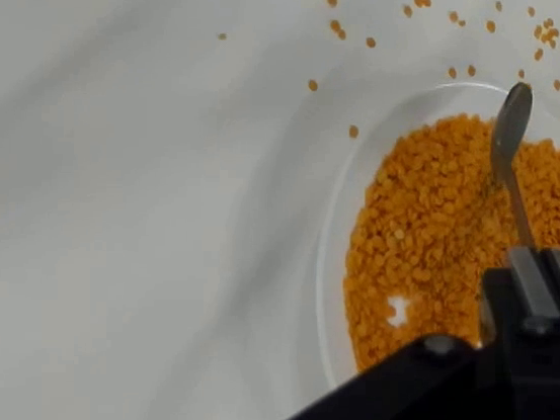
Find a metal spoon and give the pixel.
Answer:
[512, 126]

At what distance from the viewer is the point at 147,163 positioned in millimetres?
221

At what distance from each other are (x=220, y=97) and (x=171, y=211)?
0.043m

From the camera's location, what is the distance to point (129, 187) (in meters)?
0.217

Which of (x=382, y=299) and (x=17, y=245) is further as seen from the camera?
(x=382, y=299)

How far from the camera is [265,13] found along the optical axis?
25.5cm

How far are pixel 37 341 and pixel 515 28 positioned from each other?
253mm

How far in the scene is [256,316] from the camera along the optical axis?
0.227 metres

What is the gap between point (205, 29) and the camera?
0.241m

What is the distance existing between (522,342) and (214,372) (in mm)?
122

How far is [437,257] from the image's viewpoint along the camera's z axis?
25.4 cm

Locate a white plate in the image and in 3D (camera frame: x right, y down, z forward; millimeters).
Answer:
(330,290), at (18, 28, 242)

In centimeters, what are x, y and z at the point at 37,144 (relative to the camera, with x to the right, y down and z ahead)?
(-6.6, -1.8, 20.8)

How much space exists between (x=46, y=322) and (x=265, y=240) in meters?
0.070

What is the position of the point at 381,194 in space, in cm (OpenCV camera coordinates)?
(3.7, -0.6, 24.9)

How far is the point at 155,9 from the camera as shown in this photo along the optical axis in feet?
0.769

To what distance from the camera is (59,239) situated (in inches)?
8.07

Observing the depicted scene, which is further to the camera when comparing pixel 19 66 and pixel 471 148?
pixel 471 148
